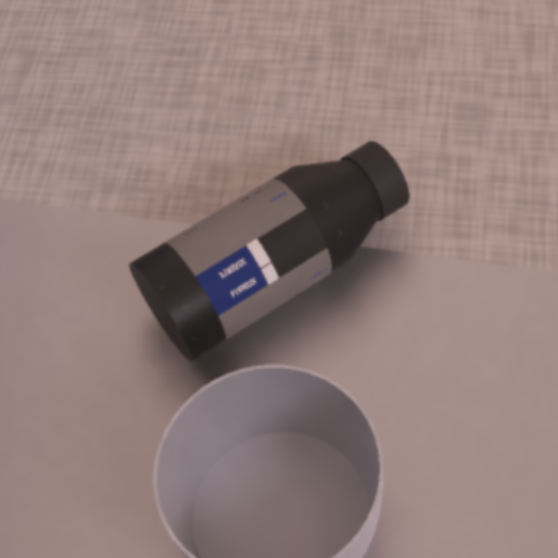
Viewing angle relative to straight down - 32°
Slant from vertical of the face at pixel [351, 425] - 3°
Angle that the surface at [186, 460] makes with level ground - 85°
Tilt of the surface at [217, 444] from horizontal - 80°
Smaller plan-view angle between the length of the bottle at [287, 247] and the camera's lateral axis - 34°
